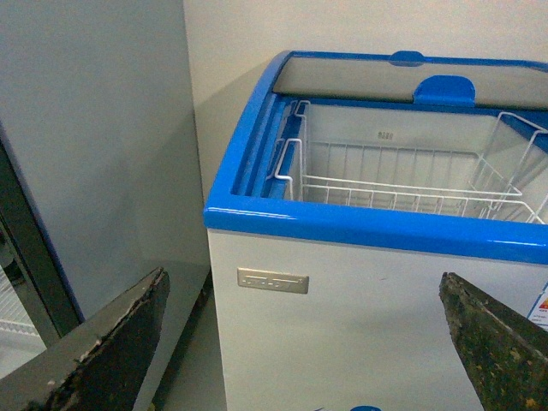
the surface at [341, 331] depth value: 35.9 centimetres
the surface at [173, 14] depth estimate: 72.4 centimetres
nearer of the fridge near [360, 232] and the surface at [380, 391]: the fridge near [360, 232]
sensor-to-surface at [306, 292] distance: 33.7 centimetres
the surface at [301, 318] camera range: 35.8 centimetres
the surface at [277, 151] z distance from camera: 47.0 centimetres
